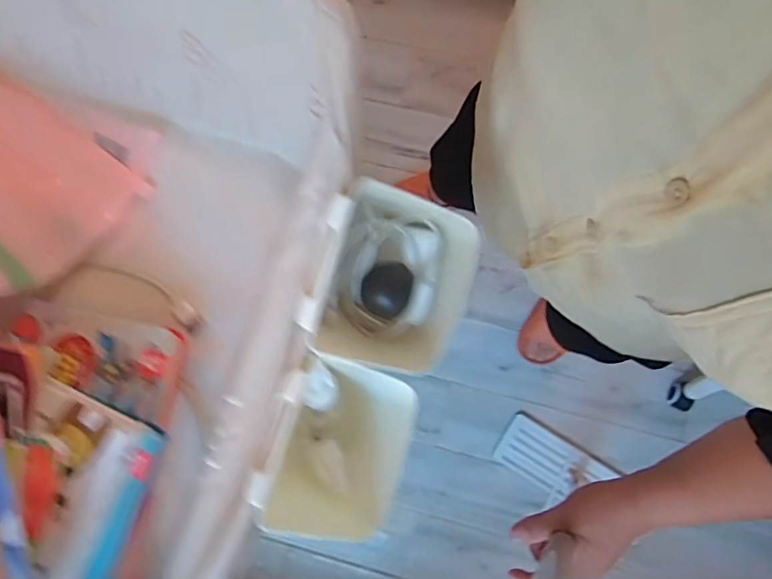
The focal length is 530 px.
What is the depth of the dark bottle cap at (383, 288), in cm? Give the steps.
Endpoints: (388, 261), (387, 321)
Actual size ≈ 4.5 cm
Size in the image = √((388 − 387)² + (321 − 261)²) = 60 px
Distance = focal length × actual size ÷ size in the image = 530 × 4.5 ÷ 60 = 39.8 cm
